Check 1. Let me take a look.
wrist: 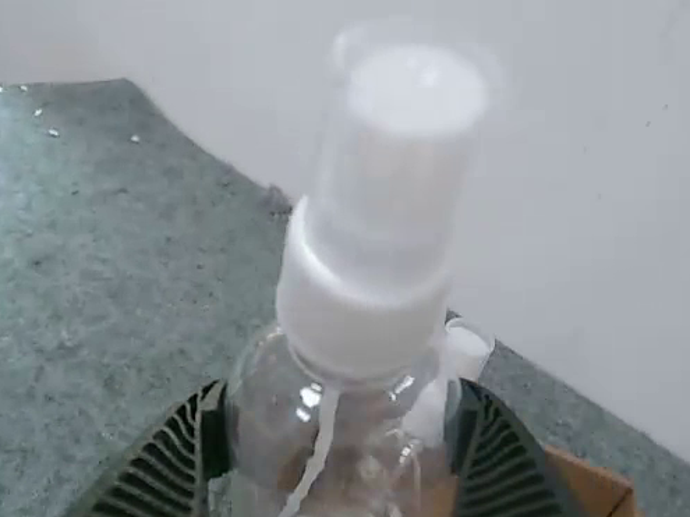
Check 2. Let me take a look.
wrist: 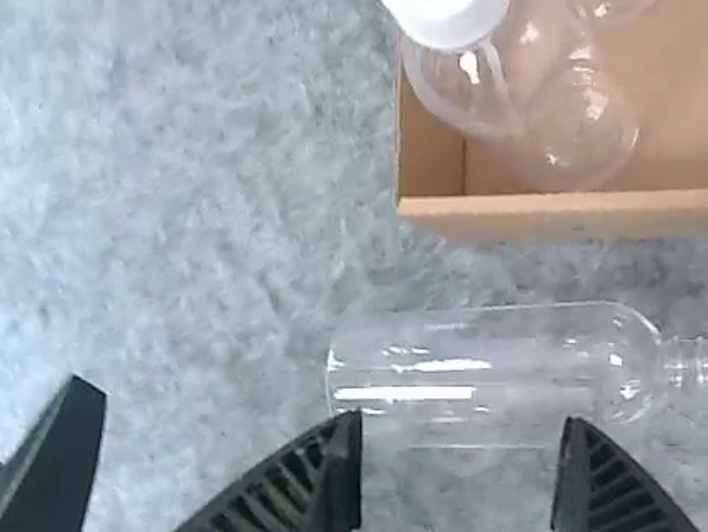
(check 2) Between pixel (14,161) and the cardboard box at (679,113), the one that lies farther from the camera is pixel (14,161).
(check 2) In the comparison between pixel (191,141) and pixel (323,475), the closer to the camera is pixel (323,475).
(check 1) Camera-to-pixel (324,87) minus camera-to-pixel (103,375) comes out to 6.5 inches.
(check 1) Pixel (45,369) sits 13.1 inches from the camera.
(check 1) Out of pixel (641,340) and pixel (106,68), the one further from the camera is pixel (106,68).
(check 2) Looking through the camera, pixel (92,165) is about 14.2 inches away.
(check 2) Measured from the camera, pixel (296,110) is 11.9 inches away.
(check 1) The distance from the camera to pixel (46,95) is 23.0 inches.
